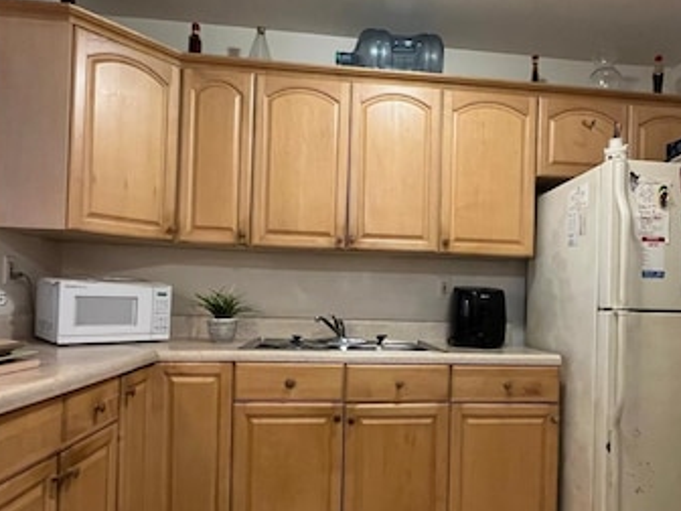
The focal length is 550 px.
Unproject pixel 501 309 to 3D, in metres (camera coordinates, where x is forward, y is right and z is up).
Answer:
(2.47, 0.76, -0.26)

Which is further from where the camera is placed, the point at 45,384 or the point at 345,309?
the point at 345,309

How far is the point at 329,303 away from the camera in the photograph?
9.02ft

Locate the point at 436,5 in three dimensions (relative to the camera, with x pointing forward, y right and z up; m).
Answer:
(2.47, 0.44, 1.09)

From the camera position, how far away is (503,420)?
2131 mm

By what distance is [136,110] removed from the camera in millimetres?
2336

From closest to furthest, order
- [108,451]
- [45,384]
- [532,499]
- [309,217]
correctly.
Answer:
1. [45,384]
2. [108,451]
3. [532,499]
4. [309,217]

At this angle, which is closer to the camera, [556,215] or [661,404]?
[661,404]

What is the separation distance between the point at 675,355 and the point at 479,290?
878mm

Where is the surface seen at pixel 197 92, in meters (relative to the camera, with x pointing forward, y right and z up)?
(2.50, -0.60, 0.69)

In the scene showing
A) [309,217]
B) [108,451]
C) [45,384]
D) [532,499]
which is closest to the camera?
[45,384]

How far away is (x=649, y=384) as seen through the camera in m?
1.83

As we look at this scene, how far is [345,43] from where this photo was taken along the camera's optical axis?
113 inches

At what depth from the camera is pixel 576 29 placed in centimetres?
257

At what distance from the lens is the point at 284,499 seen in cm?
209

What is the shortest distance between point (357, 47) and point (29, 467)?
214 cm

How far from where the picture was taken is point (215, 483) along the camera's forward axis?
2.09m

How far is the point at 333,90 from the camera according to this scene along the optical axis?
2.50 meters

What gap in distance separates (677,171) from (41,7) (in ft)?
7.76

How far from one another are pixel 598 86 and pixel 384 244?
1.39 m

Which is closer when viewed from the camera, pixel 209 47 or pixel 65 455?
pixel 65 455

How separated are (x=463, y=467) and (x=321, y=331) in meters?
0.98

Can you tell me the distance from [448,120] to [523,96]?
382 millimetres
